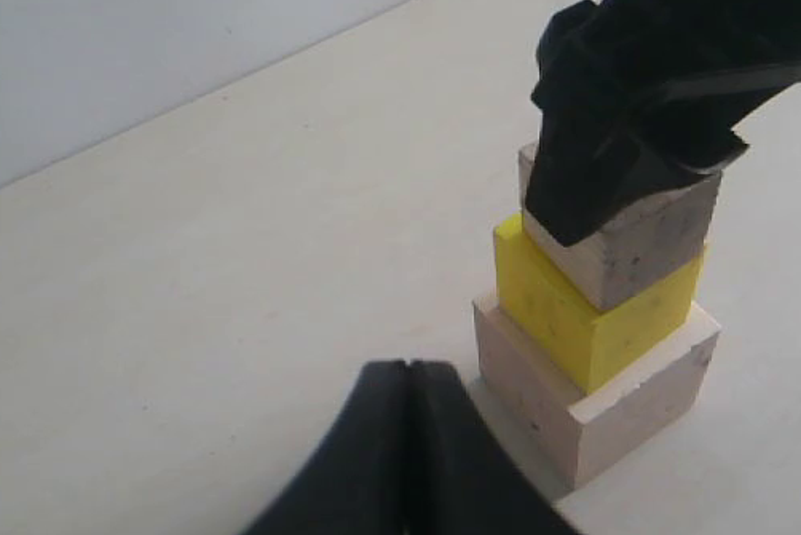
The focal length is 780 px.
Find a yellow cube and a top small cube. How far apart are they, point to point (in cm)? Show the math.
Yellow cube: at (592, 345), depth ≈ 30.1 cm
Top small cube: at (659, 230), depth ≈ 27.2 cm
Gap in the image plane ≈ 4.8 cm
Depth gap = 30.1 − 27.2 = 2.9 cm
Distance = √(gap in the image plane² + depth gap²) = √(4.8² + 2.9²) = 5.6 cm
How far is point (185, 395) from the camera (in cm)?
44.3
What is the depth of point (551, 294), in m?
0.307
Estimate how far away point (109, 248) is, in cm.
51.8
